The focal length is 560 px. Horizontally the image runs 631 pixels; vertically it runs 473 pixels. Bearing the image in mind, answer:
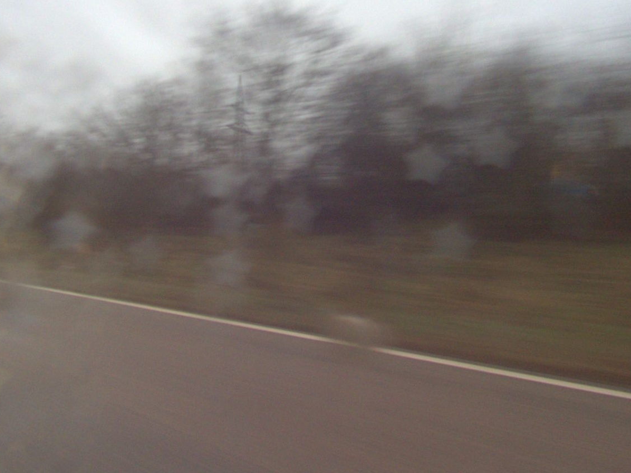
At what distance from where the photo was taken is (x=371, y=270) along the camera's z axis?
379 inches

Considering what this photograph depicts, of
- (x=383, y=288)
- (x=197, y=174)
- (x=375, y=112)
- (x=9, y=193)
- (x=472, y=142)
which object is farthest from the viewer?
(x=9, y=193)

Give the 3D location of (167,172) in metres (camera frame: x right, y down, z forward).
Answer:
(-4.28, -1.78, 15.63)

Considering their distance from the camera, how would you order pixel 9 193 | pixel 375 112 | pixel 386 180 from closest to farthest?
1. pixel 386 180
2. pixel 375 112
3. pixel 9 193

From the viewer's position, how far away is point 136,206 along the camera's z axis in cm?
1596

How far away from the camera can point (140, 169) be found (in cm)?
1600

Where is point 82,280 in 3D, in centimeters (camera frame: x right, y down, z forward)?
(-482, 89, 1120)

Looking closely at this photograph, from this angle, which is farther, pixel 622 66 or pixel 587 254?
pixel 622 66

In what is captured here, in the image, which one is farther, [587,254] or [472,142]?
[472,142]

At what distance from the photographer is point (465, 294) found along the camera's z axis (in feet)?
27.6

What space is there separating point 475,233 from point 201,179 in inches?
303

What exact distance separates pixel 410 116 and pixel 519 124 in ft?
7.74

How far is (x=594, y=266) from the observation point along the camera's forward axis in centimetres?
816

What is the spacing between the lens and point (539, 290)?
26.5 feet

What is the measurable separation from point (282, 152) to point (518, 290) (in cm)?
670

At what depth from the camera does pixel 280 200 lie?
12797mm

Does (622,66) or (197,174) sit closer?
(622,66)

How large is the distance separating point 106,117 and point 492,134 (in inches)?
559

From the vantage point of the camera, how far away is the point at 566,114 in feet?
31.9

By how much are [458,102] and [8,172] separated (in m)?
18.0

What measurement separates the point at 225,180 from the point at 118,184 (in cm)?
334

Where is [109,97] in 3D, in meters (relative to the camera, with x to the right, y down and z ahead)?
(-7.44, -4.87, 19.24)

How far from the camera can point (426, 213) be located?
1078 cm
